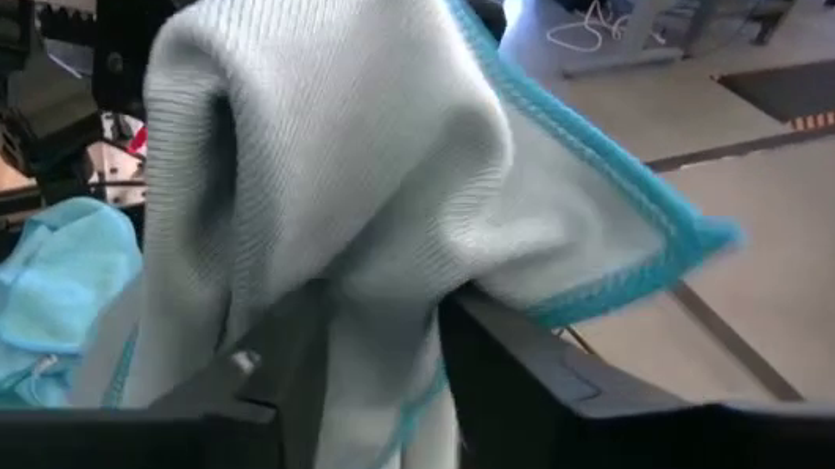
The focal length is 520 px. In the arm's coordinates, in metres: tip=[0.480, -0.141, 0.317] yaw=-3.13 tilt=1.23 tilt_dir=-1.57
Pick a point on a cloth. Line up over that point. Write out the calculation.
Cloth: at (334, 159)
Spot straight below the gripper: (397, 306)
Gap right in the picture: about -0.013 m
Gap up in the picture: about 0.006 m
Picture right, in the arm's axes = (cos(yaw), sin(yaw)) = (cos(-3.13), sin(-3.13)) = (-1.000, -0.012)
Picture up, in the arm's axes = (-sin(yaw), cos(yaw)) = (0.012, -1.000)
Move = gap right * picture right + gap up * picture up = -0.013 * (-1.000, -0.012) + 0.006 * (0.012, -1.000) = (0.013, -0.006) m
New position = tip + move = (0.480, -0.141) + (0.013, -0.006) = (0.493, -0.147) m
Length of the move = sqrt(0.013^2 + (-0.006)^2) = 0.014 m
Already lined up (within 0.02 m)? 0.014 < 0.02, so yes
